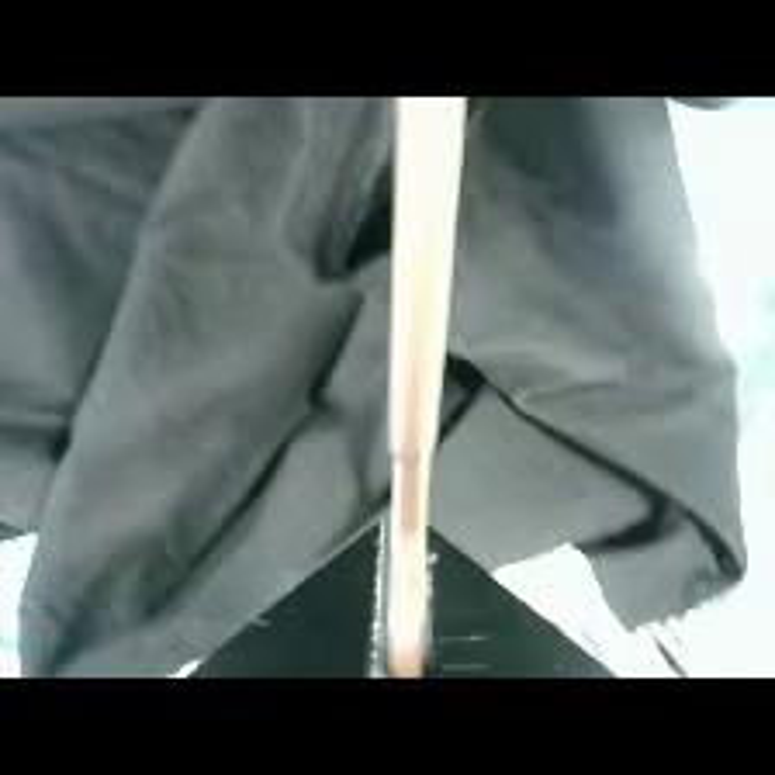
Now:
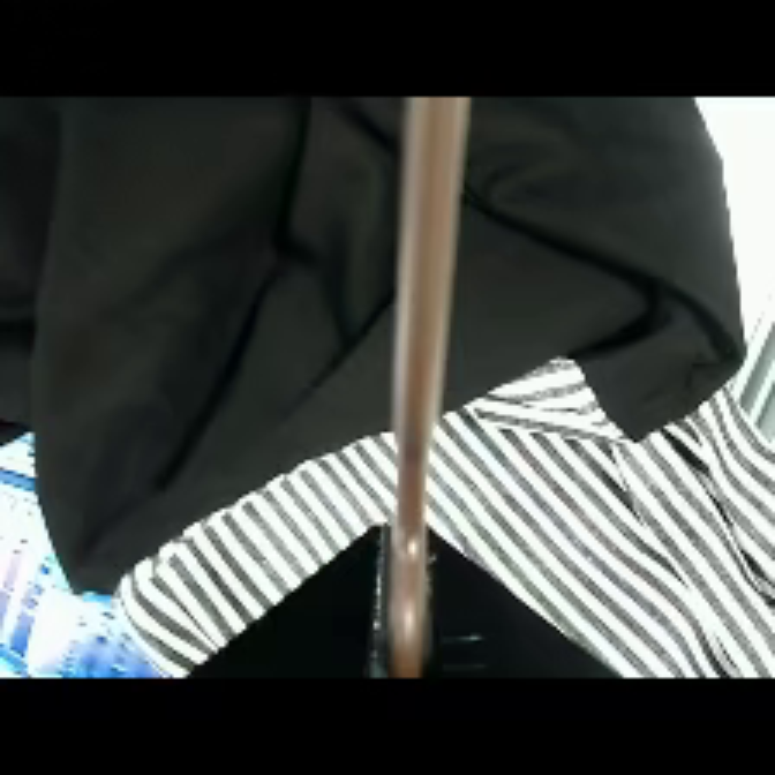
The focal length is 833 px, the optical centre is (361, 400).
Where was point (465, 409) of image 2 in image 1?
hidden
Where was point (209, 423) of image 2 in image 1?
[218, 561]
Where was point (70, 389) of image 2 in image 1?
[88, 505]
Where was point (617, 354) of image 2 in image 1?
[624, 553]
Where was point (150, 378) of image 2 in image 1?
[168, 507]
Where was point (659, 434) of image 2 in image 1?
[650, 636]
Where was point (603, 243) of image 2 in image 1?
[619, 447]
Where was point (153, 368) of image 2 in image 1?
[174, 497]
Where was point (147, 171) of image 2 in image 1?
[205, 309]
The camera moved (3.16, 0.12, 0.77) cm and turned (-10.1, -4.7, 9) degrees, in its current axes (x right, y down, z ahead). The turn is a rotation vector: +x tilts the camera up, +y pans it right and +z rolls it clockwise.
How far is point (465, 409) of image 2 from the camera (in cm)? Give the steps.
In image 1: hidden, so can't triangulate
Estimated depth ≈ 29.6 cm
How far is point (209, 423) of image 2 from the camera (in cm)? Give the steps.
In image 1: (218, 561)
Lens distortion: small
With the camera's turn undone = (218, 561) rotated by (10.1, 4.7, -9) degrees = (304, 426)
Parallax in x = 304 - 209 = 95 px
Pixels from centre = 304 - 361 = -57 px
Depth = (focal length × move right - pixels from centre × move ahead) / parallax = (833 × 3.16 - (-57) × 0.77) / 95 = (2632.28 - (-43.89)) / 95 = 2676.17 / 95 = 28.2 cm
